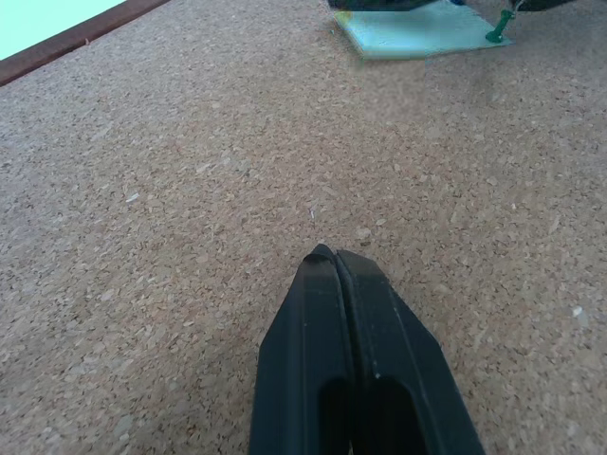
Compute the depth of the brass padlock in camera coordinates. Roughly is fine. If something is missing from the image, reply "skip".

skip

Let me know the depth of the spot at pixel x=153, y=198. Roughly is fine.

Roughly 0.12 meters from the viewpoint.

Give the depth of the spot at pixel x=227, y=297 relative to the camera. Roughly is fine.

The spot at pixel x=227, y=297 sits about 0.10 meters away.

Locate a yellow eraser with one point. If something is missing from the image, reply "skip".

skip

